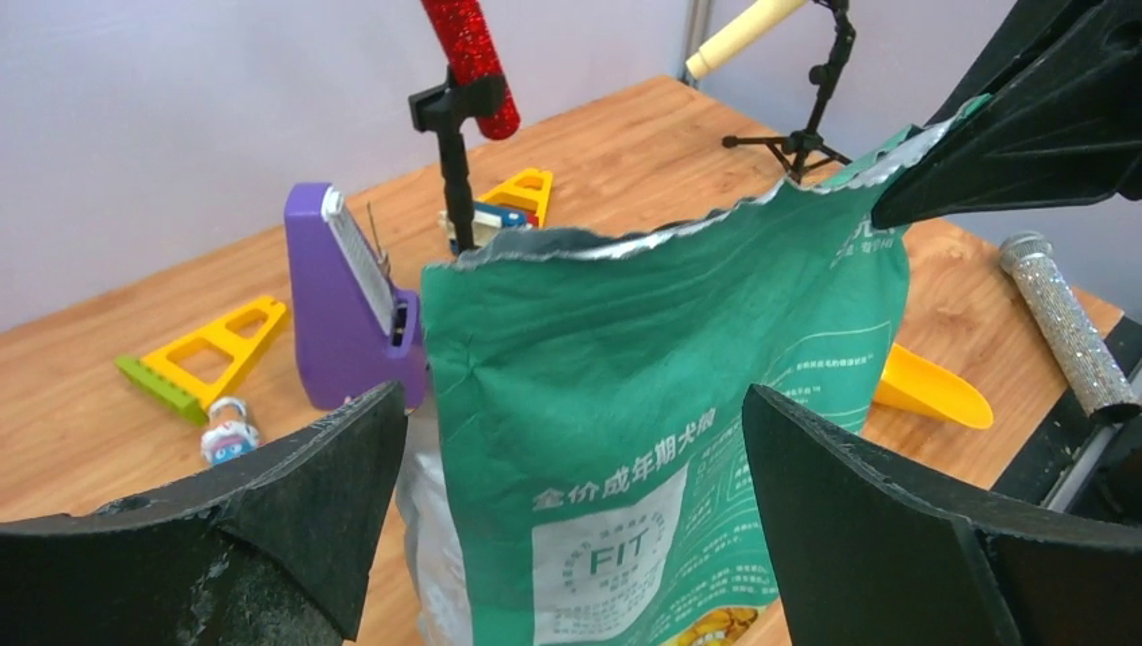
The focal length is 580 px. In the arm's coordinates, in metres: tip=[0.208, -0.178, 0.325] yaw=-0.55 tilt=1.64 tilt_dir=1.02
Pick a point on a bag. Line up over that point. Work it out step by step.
Bag: pixel (605, 339)
Where the gripper would land: below the image
Offset right in the image ≈ 0.006 m
Offset up in the image ≈ -0.004 m
Image right, in the arm's axes = (cos(yaw), sin(yaw)) = (cos(-0.55), sin(-0.55)) = (0.853, -0.523)
Image up, in the arm's axes = (-sin(yaw), cos(yaw)) = (0.523, 0.853)
Move = offset right · image right + offset up · image up = 0.006 · (0.853, -0.523) + (-0.004) · (0.523, 0.853) = (0.003, -0.007) m
Goal = tip + move = (0.208, -0.178) + (0.003, -0.007) = (0.211, -0.185) m
Length of the move = √(0.003² + (-0.007)²) = 0.008 m
Lined up to begin with (within 0.02 m)? 0.008 < 0.02, so yes
